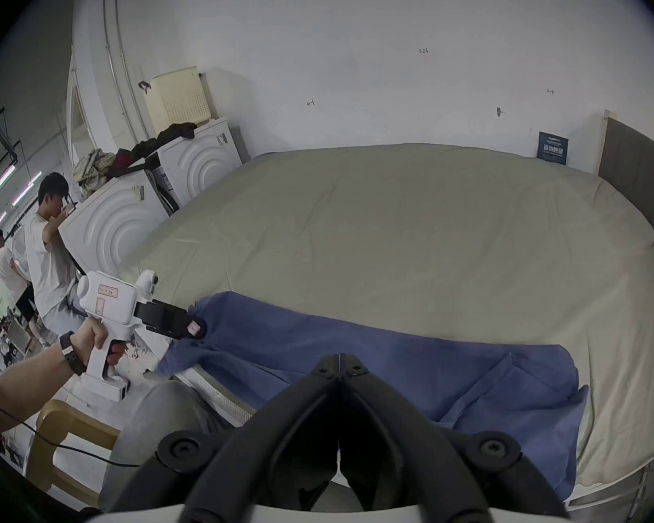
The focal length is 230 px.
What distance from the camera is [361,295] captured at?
0.360 metres

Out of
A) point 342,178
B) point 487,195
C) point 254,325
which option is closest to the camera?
point 254,325

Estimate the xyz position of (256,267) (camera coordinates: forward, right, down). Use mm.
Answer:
(476, -154, 14)

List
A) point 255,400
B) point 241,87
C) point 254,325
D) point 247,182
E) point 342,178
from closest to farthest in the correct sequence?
point 255,400, point 254,325, point 342,178, point 247,182, point 241,87

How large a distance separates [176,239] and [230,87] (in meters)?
1.225

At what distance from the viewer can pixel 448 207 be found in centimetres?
47.6

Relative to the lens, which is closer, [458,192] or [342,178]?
[458,192]

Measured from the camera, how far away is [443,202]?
19.66 inches

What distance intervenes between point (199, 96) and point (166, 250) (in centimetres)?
129.8

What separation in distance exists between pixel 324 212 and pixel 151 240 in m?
0.812

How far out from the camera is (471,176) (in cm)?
57.6

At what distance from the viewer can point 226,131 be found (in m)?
1.265

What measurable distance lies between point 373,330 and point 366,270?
0.124 metres

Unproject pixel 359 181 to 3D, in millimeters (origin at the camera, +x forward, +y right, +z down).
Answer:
(678, 102, -253)

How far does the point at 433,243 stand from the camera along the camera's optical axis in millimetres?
405

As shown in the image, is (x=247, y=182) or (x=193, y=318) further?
(x=247, y=182)

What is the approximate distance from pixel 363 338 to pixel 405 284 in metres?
0.119

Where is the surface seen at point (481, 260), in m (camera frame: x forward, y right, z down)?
(0.344, 0.276, -0.002)

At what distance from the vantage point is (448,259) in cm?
36.7

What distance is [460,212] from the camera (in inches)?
17.90

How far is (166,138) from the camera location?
38.17 inches

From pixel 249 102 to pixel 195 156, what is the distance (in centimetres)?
52.1

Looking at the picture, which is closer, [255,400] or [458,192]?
[255,400]
